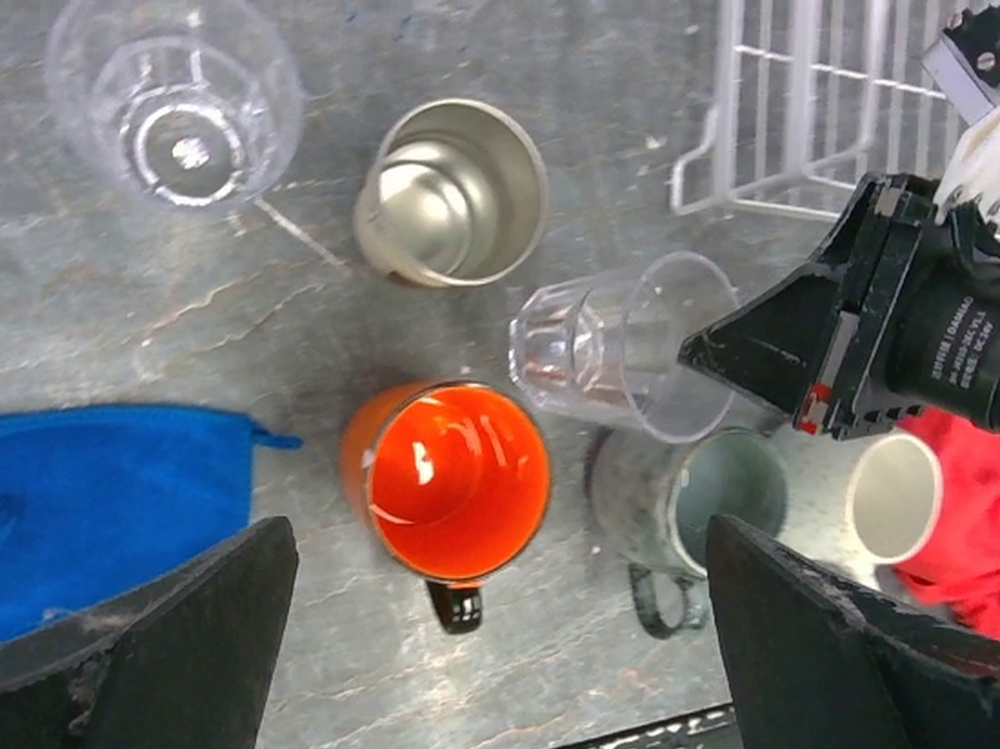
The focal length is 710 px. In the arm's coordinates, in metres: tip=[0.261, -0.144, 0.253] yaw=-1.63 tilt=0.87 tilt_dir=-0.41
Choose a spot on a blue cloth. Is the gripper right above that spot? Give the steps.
Blue cloth: at (50, 513)
Spot straight below the gripper: (347, 452)
Error right in the picture ≈ -0.126 m
Error up in the picture ≈ -0.028 m
Picture right, in the arm's axes = (cos(yaw), sin(yaw)) = (cos(-1.63), sin(-1.63)) = (-0.059, -0.998)
Picture up, in the arm's axes = (-sin(yaw), cos(yaw)) = (0.998, -0.059)
Move = error right * picture right + error up * picture up = -0.126 * (-0.059, -0.998) + (-0.028) * (0.998, -0.059) = (-0.021, 0.127) m
Target = tip + move = (0.261, -0.144) + (-0.021, 0.127) = (0.240, -0.017) m
Distance to move = sqrt((-0.021)^2 + 0.127^2) = 0.129 m
Lined up (within 0.02 m)? 0.129 >= 0.02, so no
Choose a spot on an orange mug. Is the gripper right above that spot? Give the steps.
Orange mug: at (442, 459)
Spot straight below the gripper: (347, 452)
Error right in the picture ≈ 0.061 m
Error up in the picture ≈ -0.010 m
Picture right, in the arm's axes = (cos(yaw), sin(yaw)) = (cos(-1.63), sin(-1.63)) = (-0.059, -0.998)
Picture up, in the arm's axes = (-sin(yaw), cos(yaw)) = (0.998, -0.059)
Move = error right * picture right + error up * picture up = 0.061 * (-0.059, -0.998) + (-0.010) * (0.998, -0.059) = (-0.014, -0.060) m
Target = tip + move = (0.261, -0.144) + (-0.014, -0.060) = (0.247, -0.204) m
Distance to move = sqrt((-0.014)^2 + (-0.060)^2) = 0.062 m
Lined up (within 0.02 m)? 0.062 >= 0.02, so no
